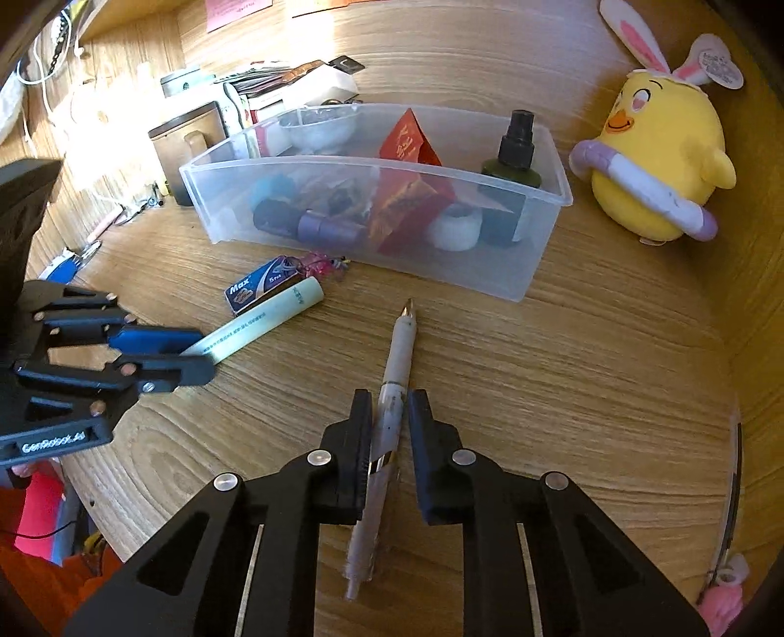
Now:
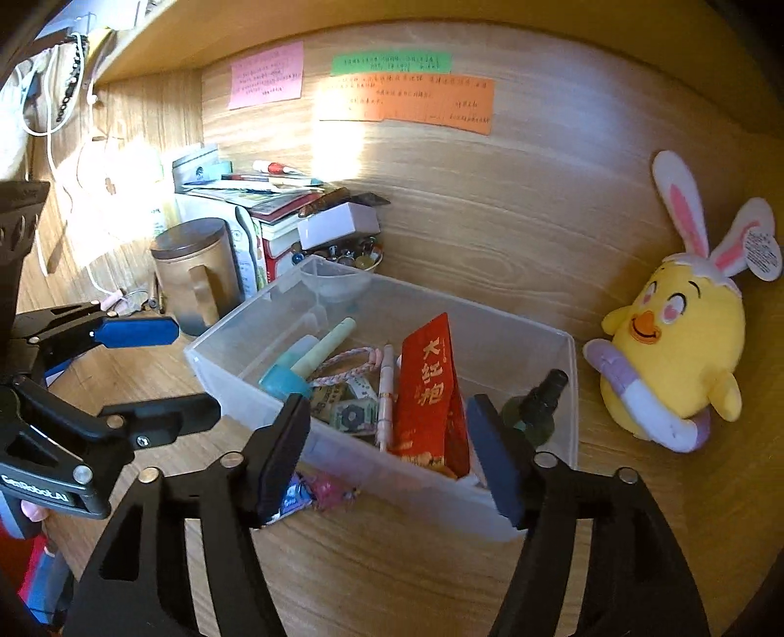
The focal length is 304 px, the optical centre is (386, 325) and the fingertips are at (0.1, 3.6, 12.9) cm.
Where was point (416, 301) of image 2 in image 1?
[391, 120]
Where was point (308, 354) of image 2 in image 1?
[296, 173]
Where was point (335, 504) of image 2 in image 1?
[324, 276]
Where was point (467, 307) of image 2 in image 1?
[437, 112]
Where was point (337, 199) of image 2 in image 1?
[315, 66]
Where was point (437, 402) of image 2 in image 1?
[409, 156]
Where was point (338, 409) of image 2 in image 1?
[325, 199]
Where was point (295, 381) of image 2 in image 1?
[283, 185]
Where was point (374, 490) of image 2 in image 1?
[365, 258]
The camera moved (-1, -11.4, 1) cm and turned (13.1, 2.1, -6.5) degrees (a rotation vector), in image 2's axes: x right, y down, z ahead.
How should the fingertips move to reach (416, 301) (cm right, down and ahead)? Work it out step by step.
In image 1: (391, 120)
Lens distortion: too large to triangulate
Depth by eye ≈ 26.6 cm
Right of the camera = (x - centre x) × depth / focal length = (416 - 386) × 26.6 / 304 = 2.6 cm
Down from the camera = (y - centre y) × depth / focal length = (301 - 325) × 26.6 / 304 = -2.1 cm
From the fingertips = (right, down, depth) - fingertips = (2.6, -2.1, 26.6) - (0.1, 3.6, 12.9) = (2.5, -5.7, 13.7) cm
Between the fingers? no
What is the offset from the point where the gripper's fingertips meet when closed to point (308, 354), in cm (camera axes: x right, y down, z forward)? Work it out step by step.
In image 1: (296, 173)
Lens distortion: too large to triangulate
Depth by eye ≈ 26.3 cm
Right of the camera ≈ -6.9 cm
Down from the camera ≈ 2.5 cm
From the fingertips = (right, down, depth) - fingertips = (-6.9, 2.5, 26.3) - (0.1, 3.6, 12.9) = (-7.0, -1.1, 13.4) cm
Between the fingers? no
